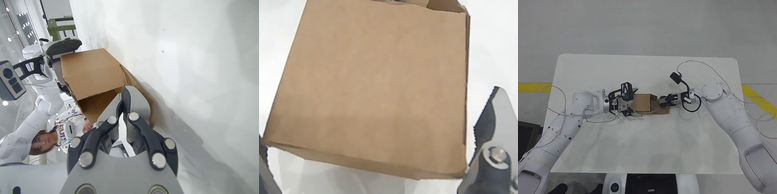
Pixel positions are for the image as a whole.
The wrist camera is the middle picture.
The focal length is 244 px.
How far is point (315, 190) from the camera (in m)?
0.158
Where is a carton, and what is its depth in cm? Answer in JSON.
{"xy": [372, 78], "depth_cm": 10.7}
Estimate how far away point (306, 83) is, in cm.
10.7
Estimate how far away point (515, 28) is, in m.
0.217
